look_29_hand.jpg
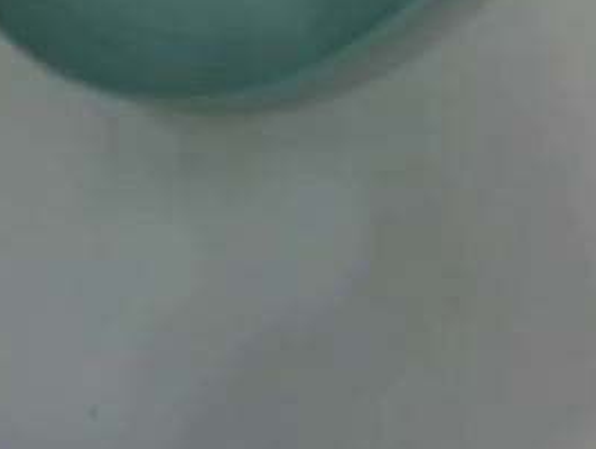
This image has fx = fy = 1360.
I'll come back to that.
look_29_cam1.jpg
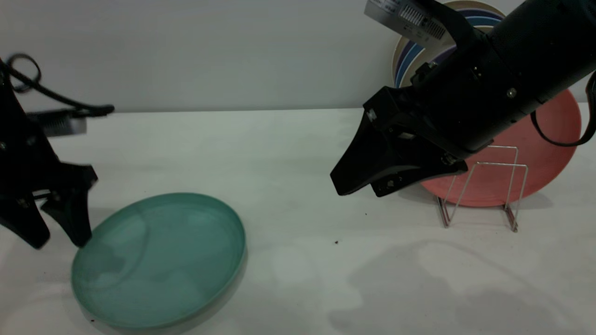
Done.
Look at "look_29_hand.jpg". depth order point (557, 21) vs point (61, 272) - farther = Point (61, 272).
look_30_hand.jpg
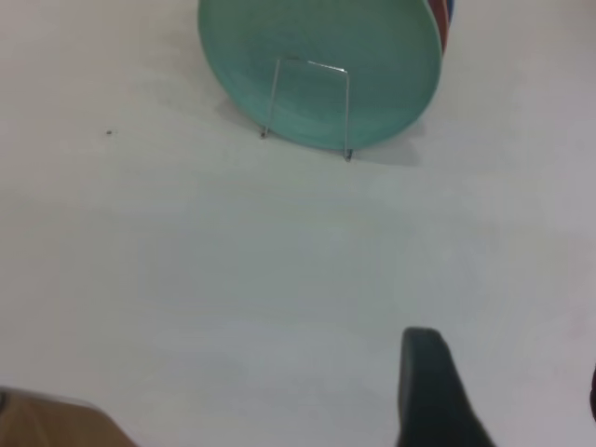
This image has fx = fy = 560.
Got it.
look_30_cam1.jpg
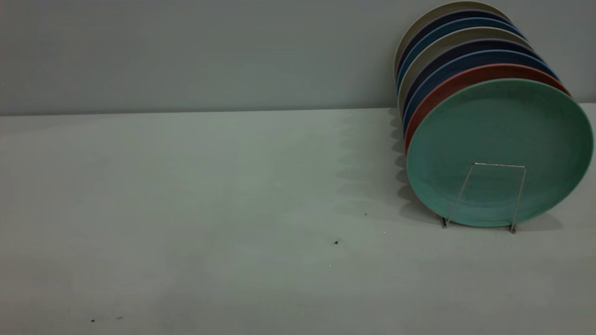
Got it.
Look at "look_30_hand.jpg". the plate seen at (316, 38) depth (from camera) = 511 mm.
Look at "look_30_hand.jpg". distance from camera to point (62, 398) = 414 mm.
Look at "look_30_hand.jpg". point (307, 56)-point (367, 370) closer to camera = Point (367, 370).
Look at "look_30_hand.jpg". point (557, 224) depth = 510 mm.
